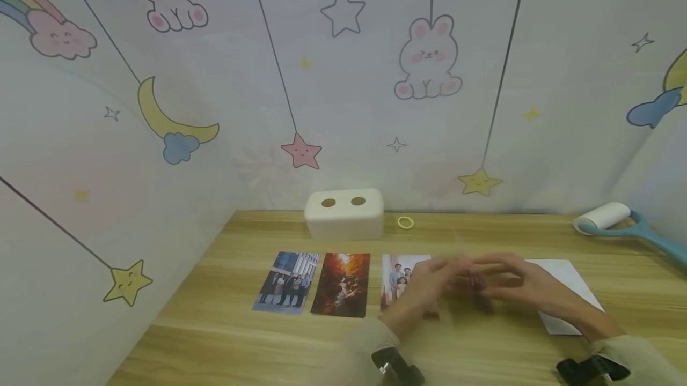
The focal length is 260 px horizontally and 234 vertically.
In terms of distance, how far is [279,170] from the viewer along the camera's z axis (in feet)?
2.194

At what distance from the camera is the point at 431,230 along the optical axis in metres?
0.614

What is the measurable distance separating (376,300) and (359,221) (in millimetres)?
185

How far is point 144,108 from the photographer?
1.701 feet

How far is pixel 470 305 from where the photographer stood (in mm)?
455

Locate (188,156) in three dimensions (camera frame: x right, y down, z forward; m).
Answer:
(-0.372, -0.095, 0.614)

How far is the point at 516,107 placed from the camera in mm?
463

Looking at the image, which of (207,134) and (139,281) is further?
(207,134)

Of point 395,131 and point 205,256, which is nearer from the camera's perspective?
point 395,131

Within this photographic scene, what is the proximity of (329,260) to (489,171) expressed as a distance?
1.337ft

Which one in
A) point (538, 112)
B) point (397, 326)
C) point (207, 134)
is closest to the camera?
point (397, 326)

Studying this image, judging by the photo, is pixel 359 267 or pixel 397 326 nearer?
pixel 397 326

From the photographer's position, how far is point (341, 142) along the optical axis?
0.579 meters

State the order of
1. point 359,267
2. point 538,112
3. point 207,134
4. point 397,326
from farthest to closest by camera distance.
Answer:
point 207,134 > point 359,267 > point 538,112 > point 397,326

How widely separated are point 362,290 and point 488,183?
0.376 meters

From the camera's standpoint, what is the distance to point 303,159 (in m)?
0.612

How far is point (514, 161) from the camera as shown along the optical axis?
21.03 inches

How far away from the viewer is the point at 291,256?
0.605 m

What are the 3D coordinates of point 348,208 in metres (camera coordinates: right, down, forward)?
(0.001, 0.040, 0.598)

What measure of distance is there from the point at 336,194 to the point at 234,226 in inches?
11.87

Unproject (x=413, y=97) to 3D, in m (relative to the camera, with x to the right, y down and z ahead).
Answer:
(0.122, -0.199, 0.493)

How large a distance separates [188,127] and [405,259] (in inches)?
23.25

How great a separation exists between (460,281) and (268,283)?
38.1 centimetres
